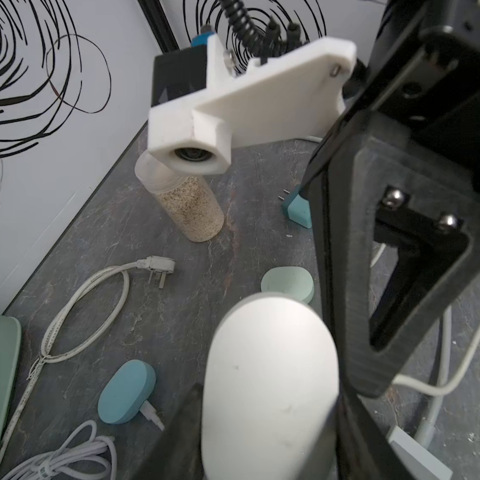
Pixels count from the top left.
Operator: Would a 20 millimeters slot accommodate the blue case at [127, 392] widthwise? True or false?
Robot: false
Operator: Calculate the distance from the green case at [287, 282] to the jar at [191, 206].
Robot: 147 millimeters
Operator: Depth check: which is nearer the camera, the blue case at [127, 392] or the jar?
Robot: the blue case
